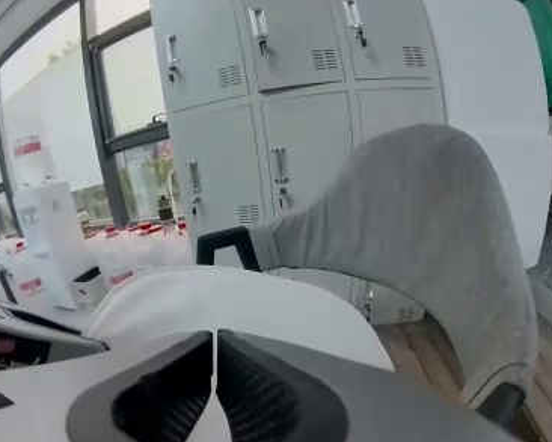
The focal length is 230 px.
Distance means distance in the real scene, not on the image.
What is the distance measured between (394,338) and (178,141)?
1.075m

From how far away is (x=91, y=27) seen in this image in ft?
3.691

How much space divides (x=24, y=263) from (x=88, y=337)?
1854 millimetres

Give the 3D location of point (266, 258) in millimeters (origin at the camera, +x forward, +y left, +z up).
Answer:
(528, 21, -87)

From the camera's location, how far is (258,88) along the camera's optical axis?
0.661m

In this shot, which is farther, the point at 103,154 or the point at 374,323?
the point at 103,154

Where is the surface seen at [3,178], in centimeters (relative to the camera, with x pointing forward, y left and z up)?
(146.5, 318.3, 52.7)

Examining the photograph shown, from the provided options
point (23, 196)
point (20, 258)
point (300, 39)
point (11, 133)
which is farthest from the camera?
point (11, 133)

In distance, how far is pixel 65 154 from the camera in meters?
1.464

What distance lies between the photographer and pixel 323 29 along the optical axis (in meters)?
0.607

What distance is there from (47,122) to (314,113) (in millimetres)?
2426

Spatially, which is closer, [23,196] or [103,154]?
[23,196]

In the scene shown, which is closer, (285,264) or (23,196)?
(285,264)

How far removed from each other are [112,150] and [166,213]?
2.572 ft

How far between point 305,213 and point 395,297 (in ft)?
2.027

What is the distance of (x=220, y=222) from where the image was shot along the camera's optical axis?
79.1 centimetres

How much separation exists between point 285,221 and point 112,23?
7.103 feet

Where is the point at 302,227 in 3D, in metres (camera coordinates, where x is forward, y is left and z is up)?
(0.507, -0.058, -0.013)

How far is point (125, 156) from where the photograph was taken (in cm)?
153.9

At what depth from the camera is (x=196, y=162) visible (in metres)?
0.729

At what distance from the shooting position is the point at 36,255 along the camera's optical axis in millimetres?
993

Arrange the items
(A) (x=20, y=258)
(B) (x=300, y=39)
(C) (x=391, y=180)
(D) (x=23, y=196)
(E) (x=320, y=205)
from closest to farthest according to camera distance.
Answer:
(C) (x=391, y=180)
(E) (x=320, y=205)
(B) (x=300, y=39)
(D) (x=23, y=196)
(A) (x=20, y=258)

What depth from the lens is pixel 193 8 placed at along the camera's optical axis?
571 millimetres
